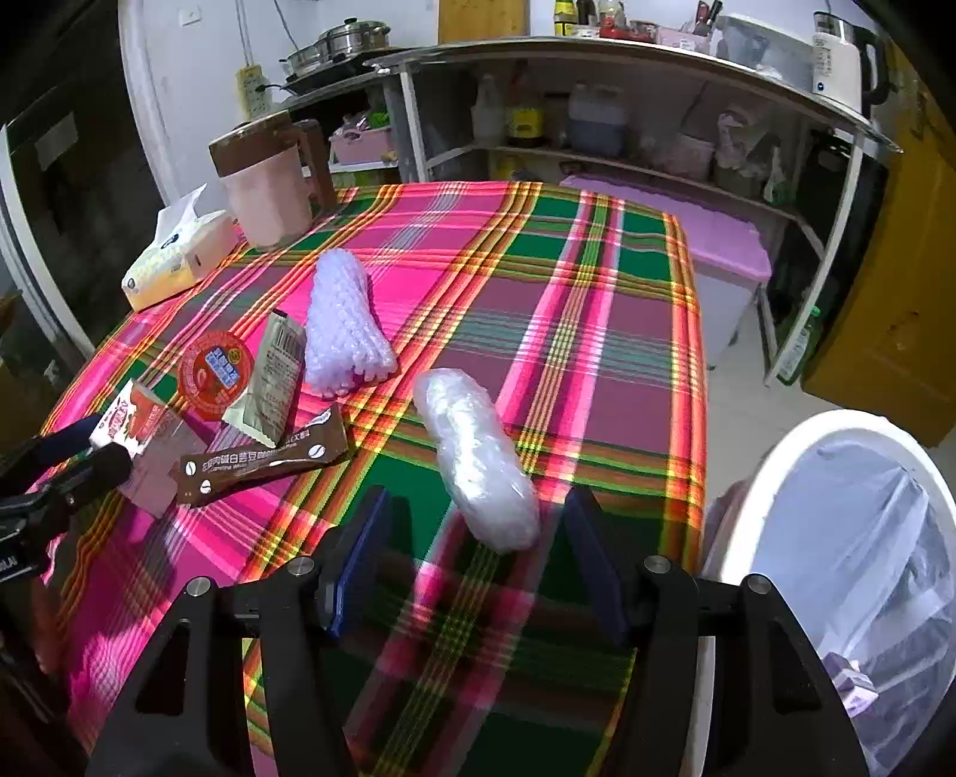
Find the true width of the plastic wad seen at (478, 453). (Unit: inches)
1.0
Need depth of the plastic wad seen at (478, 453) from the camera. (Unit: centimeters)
11.8
